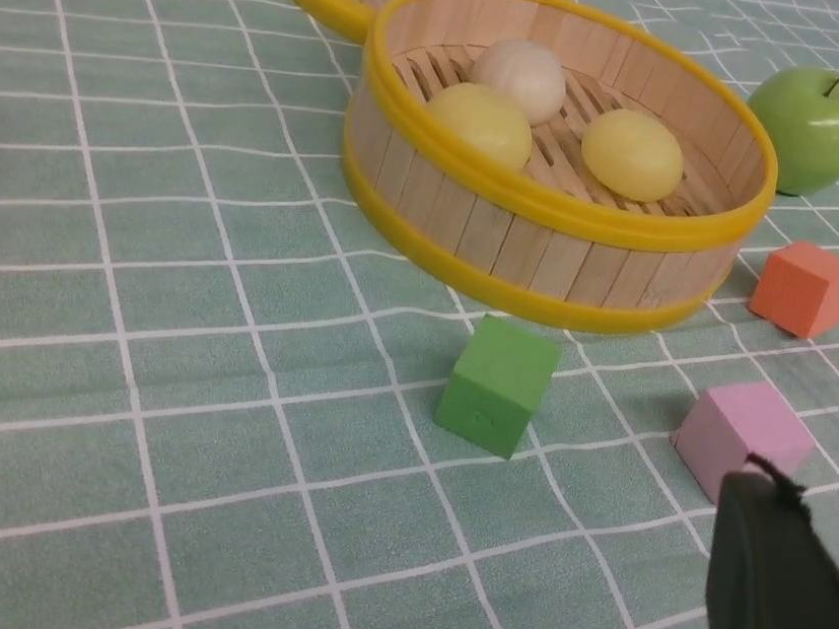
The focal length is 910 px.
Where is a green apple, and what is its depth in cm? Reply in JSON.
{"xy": [810, 107], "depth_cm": 54.0}
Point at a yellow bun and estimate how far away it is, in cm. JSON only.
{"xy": [629, 142], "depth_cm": 46.4}
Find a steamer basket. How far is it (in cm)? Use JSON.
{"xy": [588, 261], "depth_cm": 39.8}
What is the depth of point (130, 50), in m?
0.471
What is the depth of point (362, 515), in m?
0.313
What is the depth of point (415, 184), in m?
0.404
